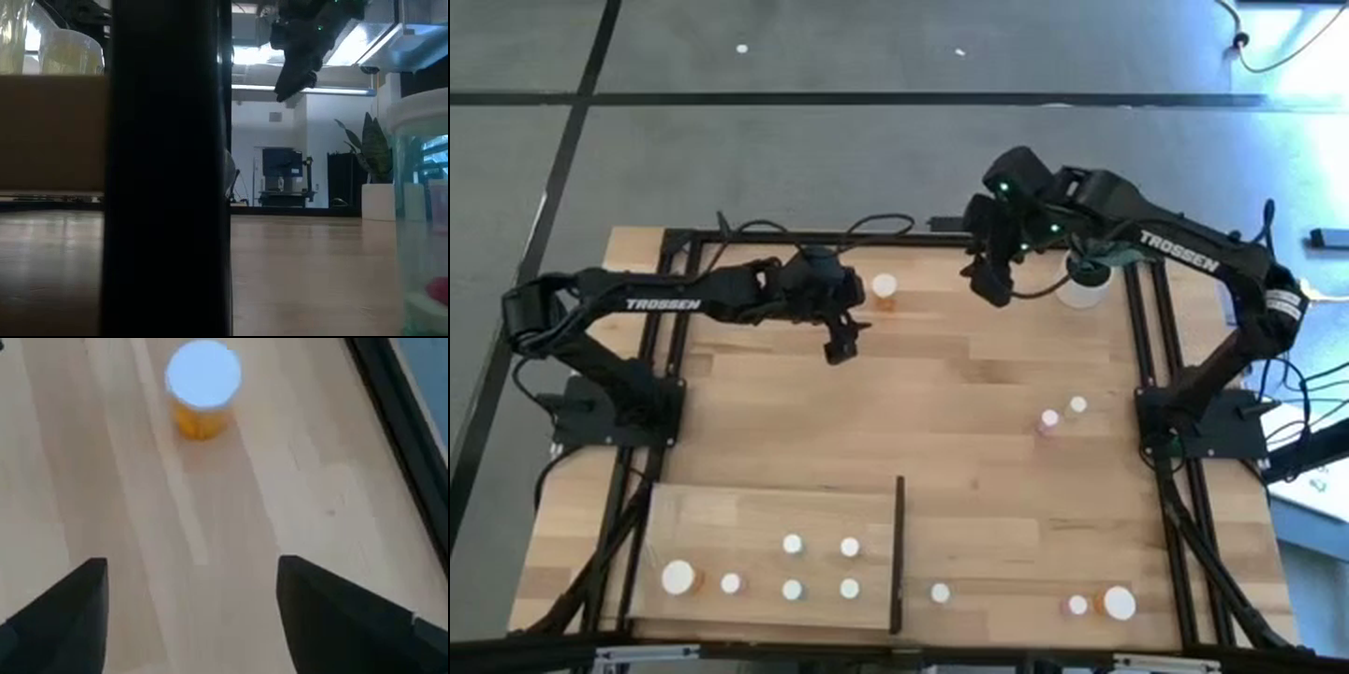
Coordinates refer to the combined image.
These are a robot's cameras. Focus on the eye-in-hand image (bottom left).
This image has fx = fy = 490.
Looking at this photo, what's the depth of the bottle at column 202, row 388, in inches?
11.6 in.

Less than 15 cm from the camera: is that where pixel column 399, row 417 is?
No.

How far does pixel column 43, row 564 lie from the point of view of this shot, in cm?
32.5 cm.

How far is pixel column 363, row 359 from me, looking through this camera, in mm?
371 mm.

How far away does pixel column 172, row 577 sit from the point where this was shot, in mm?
331 mm.

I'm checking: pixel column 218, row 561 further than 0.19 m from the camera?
Yes.

